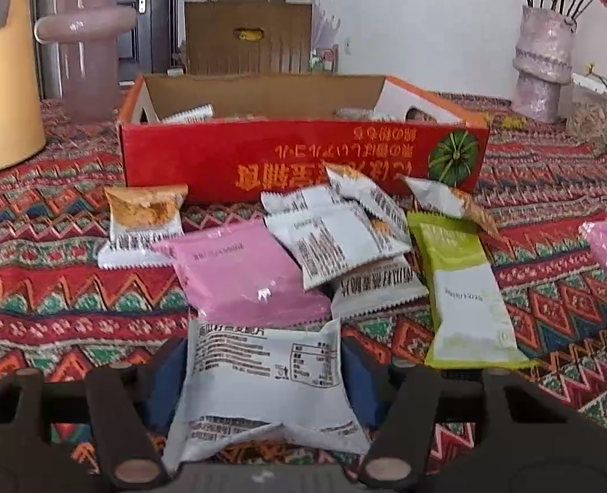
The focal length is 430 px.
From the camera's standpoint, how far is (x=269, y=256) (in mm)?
237

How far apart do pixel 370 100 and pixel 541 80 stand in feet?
1.51

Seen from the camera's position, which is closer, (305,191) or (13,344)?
(13,344)

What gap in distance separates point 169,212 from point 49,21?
1.283 ft

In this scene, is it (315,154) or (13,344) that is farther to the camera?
(315,154)

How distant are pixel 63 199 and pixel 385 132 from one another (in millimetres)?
277

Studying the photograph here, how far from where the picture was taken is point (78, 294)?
22.6 cm

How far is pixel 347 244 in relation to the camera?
22.7 cm

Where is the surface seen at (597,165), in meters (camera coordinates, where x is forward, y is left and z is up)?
(0.566, -0.479, 0.127)

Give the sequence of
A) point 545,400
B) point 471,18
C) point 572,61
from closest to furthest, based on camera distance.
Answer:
point 545,400 → point 572,61 → point 471,18

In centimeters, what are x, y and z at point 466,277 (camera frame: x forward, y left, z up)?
(24.1, -9.7, -1.8)

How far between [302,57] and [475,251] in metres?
1.16

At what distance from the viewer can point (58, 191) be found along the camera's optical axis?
1.110ft

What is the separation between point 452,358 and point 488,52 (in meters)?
1.18

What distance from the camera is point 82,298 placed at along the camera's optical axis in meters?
0.22

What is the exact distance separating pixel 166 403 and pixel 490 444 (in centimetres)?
7.7

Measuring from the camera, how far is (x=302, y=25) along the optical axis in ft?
3.98

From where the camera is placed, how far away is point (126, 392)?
82 millimetres

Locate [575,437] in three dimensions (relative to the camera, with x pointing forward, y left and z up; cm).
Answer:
(6.2, -5.1, -3.5)

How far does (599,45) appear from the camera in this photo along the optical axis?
674 millimetres

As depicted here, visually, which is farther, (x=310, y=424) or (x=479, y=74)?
(x=479, y=74)

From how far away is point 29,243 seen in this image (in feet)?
0.87

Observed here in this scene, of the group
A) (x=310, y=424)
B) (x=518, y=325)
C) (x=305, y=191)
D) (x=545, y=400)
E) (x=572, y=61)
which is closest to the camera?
(x=545, y=400)
